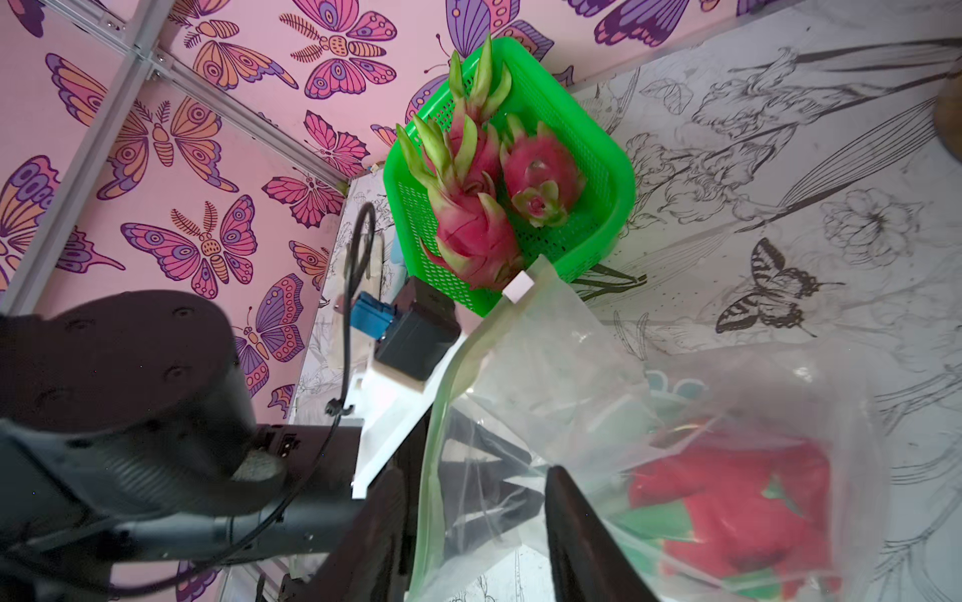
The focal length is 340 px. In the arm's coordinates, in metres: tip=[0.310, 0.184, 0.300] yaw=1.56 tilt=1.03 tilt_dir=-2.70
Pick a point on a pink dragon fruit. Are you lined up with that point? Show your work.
Pink dragon fruit: at (542, 176)
Spot straight below the gripper: (662, 468)
Offset right in the image ≈ -0.047 m
Offset up in the image ≈ 0.269 m
Image right, in the arm's axes = (cos(yaw), sin(yaw)) = (cos(1.56), sin(1.56)) = (0.011, 1.000)
Image up, in the arm's axes = (-sin(yaw), cos(yaw)) = (-1.000, 0.011)
Move = offset right · image right + offset up · image up = -0.047 · (0.011, 1.000) + 0.269 · (-1.000, 0.011) = (-0.270, -0.044) m
Goal = tip + move = (0.310, 0.184) + (-0.270, -0.044) = (0.040, 0.140) m
Distance to move = √((-0.270)² + (-0.044)²) = 0.274 m
Lined up (within 0.02 m)? 0.274 ≥ 0.02, so no
